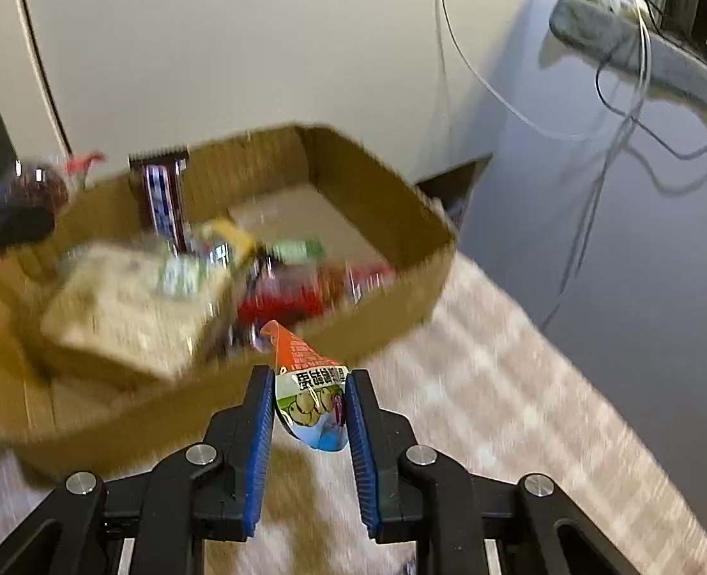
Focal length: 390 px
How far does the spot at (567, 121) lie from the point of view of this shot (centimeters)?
51 centimeters

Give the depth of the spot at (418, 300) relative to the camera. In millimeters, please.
214 millimeters

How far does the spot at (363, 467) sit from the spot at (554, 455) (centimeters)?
17 centimeters

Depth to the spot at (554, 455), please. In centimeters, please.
19 centimeters

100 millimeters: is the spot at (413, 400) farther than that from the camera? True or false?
true

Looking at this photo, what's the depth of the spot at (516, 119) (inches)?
23 inches

